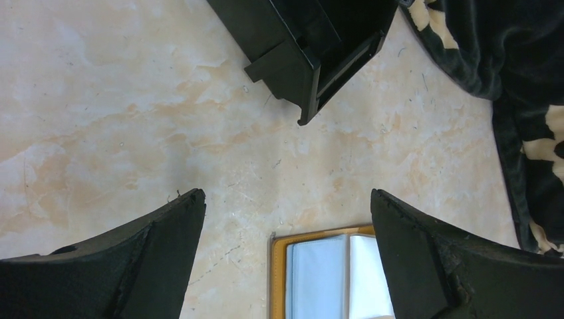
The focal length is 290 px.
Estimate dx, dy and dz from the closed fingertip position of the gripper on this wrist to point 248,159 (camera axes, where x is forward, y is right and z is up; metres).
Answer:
(0.092, -0.032, 0.020)

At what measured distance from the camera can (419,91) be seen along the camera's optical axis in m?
0.357

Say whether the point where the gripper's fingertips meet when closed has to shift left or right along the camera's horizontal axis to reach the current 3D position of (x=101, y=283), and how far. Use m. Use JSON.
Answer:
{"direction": "left", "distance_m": 0.043}

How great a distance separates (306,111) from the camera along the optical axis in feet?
0.717

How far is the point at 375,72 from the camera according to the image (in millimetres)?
318

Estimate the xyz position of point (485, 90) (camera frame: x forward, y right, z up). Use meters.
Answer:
(0.411, 0.288, 0.100)

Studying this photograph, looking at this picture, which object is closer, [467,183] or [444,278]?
[444,278]

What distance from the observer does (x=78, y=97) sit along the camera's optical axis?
181mm

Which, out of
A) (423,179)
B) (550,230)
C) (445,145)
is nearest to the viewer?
(423,179)

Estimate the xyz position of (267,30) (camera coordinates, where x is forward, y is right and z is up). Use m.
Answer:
(0.187, -0.013, 0.084)

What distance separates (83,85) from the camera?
0.183 meters

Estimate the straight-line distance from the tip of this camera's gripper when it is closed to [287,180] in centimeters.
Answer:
11.1

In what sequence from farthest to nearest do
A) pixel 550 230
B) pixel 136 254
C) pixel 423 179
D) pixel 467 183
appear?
pixel 550 230, pixel 467 183, pixel 423 179, pixel 136 254

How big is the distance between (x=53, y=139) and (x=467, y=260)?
0.717ft

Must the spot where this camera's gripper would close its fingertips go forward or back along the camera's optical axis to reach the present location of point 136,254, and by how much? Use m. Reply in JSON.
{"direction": "back", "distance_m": 0.067}

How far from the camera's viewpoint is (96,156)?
18.6cm

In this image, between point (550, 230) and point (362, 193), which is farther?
point (550, 230)

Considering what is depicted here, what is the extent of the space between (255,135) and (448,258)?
18.8cm

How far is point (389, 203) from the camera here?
123 millimetres

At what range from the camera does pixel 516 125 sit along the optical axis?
0.437 meters

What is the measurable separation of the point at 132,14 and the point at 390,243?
0.216 meters

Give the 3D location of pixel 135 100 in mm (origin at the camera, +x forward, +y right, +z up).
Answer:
(198, -105, 41)

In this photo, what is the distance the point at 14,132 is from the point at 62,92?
0.034 m

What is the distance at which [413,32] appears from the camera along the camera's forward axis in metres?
0.351

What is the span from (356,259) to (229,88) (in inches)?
8.09

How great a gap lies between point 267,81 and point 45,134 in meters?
0.155

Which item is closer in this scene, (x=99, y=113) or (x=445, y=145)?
(x=99, y=113)
